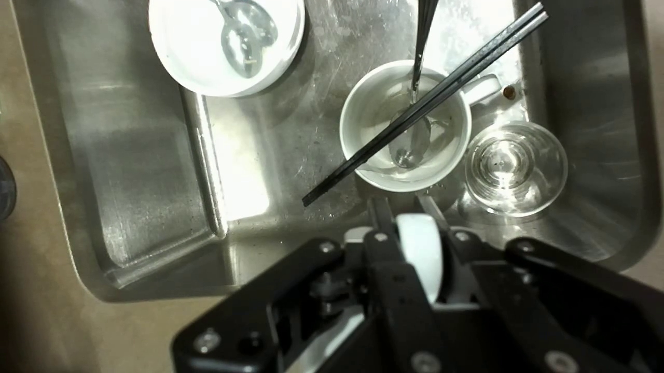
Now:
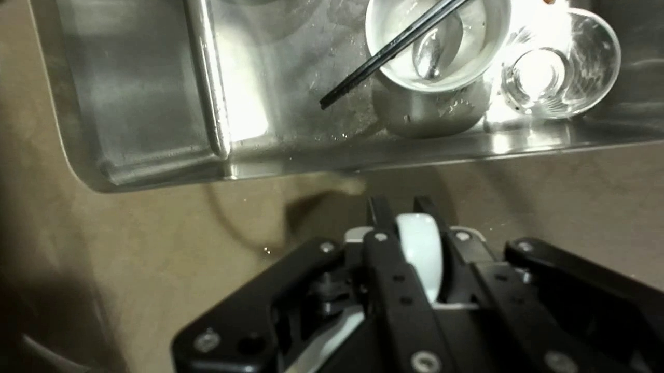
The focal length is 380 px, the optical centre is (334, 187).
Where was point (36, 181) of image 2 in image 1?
[49, 289]
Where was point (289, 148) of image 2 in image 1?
[282, 228]
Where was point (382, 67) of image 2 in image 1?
[356, 170]
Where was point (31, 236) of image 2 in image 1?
[46, 337]
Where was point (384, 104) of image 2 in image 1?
[366, 187]
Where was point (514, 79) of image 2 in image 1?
[482, 164]
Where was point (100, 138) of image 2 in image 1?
[106, 244]
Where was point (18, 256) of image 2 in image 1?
[35, 354]
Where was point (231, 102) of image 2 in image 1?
[227, 185]
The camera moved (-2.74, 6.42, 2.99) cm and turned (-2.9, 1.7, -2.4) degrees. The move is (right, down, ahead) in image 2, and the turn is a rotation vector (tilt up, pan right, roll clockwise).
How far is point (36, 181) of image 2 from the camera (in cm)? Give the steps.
Same point in image 1: (49, 289)
Lens distortion: small
Corrected for the turn = (49, 289) rotated by (2.9, -1.7, 2.4) degrees = (31, 258)
Shift in y = 258 − 181 = 77 px
Pixels from centre = 258 − 187 = 71 px
Depth = (focal length × move down − pixels from centre × move ahead) ÷ shift = (380 × 6.42 − 71 × 2.99) ÷ 77 = (2439.6 − 212.29) ÷ 77 = 2227.31 ÷ 77 = 28.9 cm
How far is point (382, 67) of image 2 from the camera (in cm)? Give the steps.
Same point in image 1: (356, 170)
Lens distortion: small
Corrected for the turn = (356, 170) rotated by (2.9, -1.7, 2.4) degrees = (346, 151)
Shift in y = 151 − 67 = 84 px
Pixels from centre = 151 − 187 = -36 px
Depth = (focal length × move down − pixels from centre × move ahead) ÷ shift = (380 × 6.42 − (-36) × 2.99) ÷ 84 = (2439.6 − (-107.64)) ÷ 84 = 2547.24 ÷ 84 = 30.3 cm
